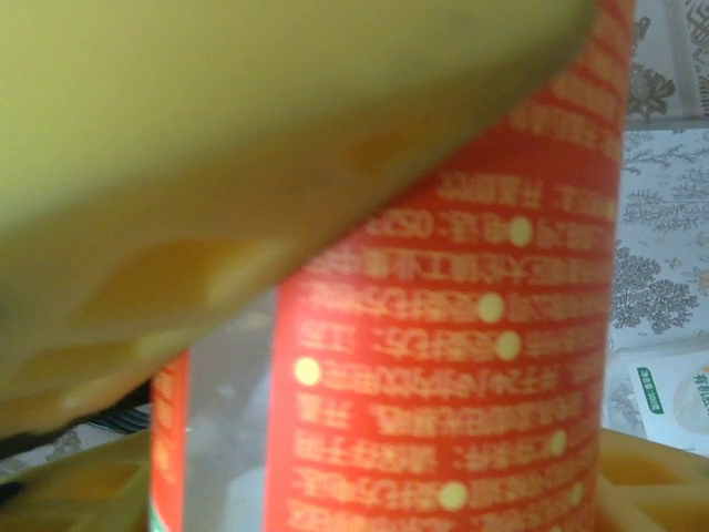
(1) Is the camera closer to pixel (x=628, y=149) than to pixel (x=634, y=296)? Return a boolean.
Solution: False
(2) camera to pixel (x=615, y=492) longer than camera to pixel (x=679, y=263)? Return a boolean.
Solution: False
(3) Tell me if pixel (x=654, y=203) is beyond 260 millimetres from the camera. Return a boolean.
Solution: True
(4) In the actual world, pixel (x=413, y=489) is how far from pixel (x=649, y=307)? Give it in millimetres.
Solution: 380 millimetres.
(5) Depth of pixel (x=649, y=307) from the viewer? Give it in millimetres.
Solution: 343 millimetres.
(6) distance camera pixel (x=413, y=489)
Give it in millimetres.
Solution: 41 millimetres.
